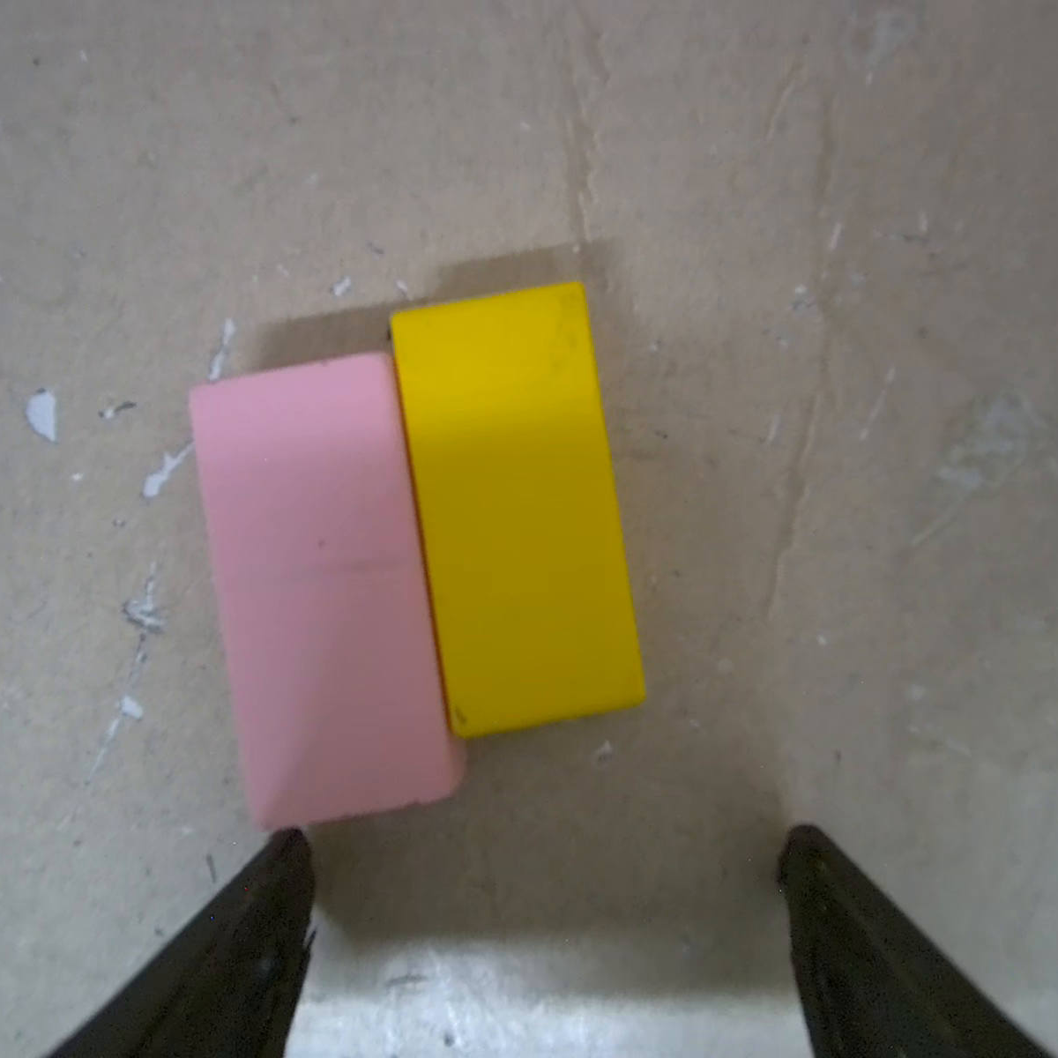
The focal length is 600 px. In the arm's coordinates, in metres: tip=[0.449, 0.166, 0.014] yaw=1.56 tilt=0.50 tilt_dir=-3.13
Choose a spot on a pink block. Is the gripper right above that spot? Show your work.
Pink block: pixel (346, 740)
Going straight down, the gripper lands at: (540, 852)
Error right in the image ≈ -0.027 m
Error up in the image ≈ 0.022 m
Image right, in the arm's axes = (cos(yaw), sin(yaw)) = (cos(1.56), sin(1.56)) = (0.011, 1.000)
Image up, in the arm's axes = (-sin(yaw), cos(yaw)) = (-1.000, 0.011)
Move = error right * image right + error up * image up = -0.027 * (0.011, 1.000) + 0.022 * (-1.000, 0.011) = (-0.022, -0.027) m
New position = tip + move = (0.449, 0.166) + (-0.022, -0.027) = (0.427, 0.139) m
Length of the move = sqrt((-0.022)^2 + (-0.027)^2) = 0.035 m
Lined up (within 0.02 m)? 0.035 >= 0.02, so no
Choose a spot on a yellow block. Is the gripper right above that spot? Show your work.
Yellow block: pixel (510, 457)
Going straight down, the gripper lands at: (540, 852)
Error right in the image ≈ -0.005 m
Error up in the image ≈ 0.059 m
Image right, in the arm's axes = (cos(yaw), sin(yaw)) = (cos(1.56), sin(1.56)) = (0.011, 1.000)
Image up, in the arm's axes = (-sin(yaw), cos(yaw)) = (-1.000, 0.011)
Move = error right * image right + error up * image up = -0.005 * (0.011, 1.000) + 0.059 * (-1.000, 0.011) = (-0.059, -0.004) m
New position = tip + move = (0.449, 0.166) + (-0.059, -0.004) = (0.390, 0.162) m
Length of the move = sqrt((-0.059)^2 + (-0.004)^2) = 0.059 m
Lined up (within 0.02 m)? 0.059 >= 0.02, so no
